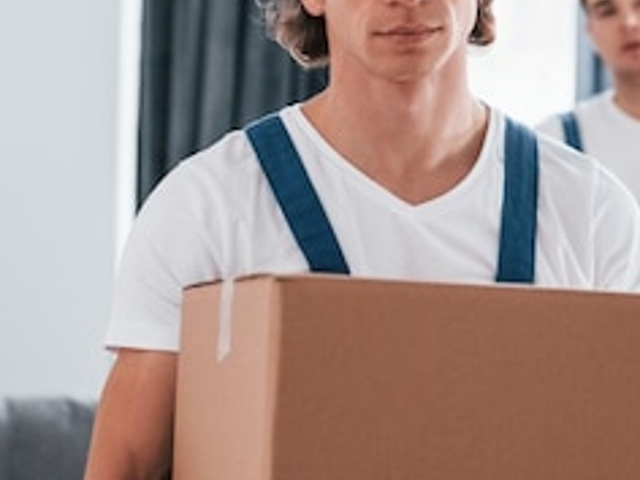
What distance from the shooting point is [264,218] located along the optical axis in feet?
4.81

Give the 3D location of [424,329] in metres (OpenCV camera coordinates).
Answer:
(0.06, 0.05, 1.22)

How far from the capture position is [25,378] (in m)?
4.86

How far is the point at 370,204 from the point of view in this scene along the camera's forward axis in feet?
4.83

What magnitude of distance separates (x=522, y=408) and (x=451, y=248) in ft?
0.86

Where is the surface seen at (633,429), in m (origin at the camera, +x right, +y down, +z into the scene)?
(0.18, 0.11, 1.24)

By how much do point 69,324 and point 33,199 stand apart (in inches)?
11.1

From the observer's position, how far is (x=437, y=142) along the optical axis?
151cm

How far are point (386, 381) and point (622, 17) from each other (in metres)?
2.57

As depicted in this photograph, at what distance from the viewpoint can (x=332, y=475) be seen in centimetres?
122

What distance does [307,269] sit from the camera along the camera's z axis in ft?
4.71

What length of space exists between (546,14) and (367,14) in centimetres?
355

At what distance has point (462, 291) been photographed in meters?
1.23

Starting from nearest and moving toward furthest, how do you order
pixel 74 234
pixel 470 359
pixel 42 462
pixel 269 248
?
pixel 470 359, pixel 269 248, pixel 42 462, pixel 74 234

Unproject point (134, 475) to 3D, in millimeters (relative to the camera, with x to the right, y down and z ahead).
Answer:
(-124, 158, 1490)

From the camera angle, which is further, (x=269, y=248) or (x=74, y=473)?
(x=74, y=473)

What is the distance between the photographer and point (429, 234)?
4.81ft

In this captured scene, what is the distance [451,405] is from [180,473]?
26 cm

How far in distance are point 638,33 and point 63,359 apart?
5.54 ft

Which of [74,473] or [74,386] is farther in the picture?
[74,386]

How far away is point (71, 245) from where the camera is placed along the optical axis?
4.81 meters

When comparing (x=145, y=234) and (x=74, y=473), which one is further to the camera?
(x=74, y=473)

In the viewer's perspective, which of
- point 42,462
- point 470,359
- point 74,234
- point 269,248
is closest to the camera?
point 470,359
